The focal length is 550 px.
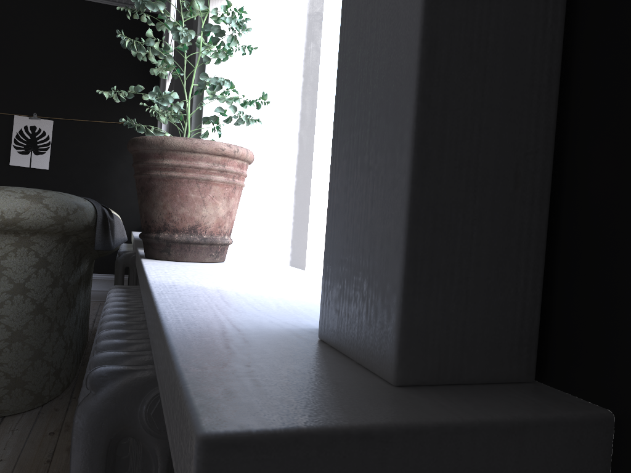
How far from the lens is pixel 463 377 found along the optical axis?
44 centimetres

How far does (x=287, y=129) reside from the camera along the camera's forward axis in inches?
83.4

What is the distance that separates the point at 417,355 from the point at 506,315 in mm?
87

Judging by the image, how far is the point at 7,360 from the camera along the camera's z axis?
106 inches

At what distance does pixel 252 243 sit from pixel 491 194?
5.58 feet

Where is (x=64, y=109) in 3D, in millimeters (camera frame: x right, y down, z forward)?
(-2923, -1601, 6360)

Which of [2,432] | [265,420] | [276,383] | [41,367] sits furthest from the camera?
[41,367]

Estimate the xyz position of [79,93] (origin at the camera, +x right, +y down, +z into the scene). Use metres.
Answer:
(-2.77, -1.81, 6.40)

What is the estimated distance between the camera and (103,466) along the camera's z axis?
746 millimetres

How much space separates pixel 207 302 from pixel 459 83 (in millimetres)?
503

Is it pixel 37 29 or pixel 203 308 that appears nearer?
pixel 203 308

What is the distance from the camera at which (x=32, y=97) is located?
20.5ft

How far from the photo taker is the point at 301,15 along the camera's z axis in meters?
2.11

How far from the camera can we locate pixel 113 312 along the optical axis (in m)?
1.25

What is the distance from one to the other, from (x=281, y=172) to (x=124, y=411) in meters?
1.47

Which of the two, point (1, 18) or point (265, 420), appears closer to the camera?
point (265, 420)

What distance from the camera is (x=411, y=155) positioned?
1.36 ft

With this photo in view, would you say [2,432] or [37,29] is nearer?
[2,432]

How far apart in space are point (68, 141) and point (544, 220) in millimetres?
6796

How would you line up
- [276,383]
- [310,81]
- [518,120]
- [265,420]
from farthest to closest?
[310,81], [518,120], [276,383], [265,420]

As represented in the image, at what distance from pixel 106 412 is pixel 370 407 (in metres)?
0.51

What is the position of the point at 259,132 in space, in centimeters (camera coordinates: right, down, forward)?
(-21, -44, 208)

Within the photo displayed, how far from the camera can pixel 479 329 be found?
0.44 meters
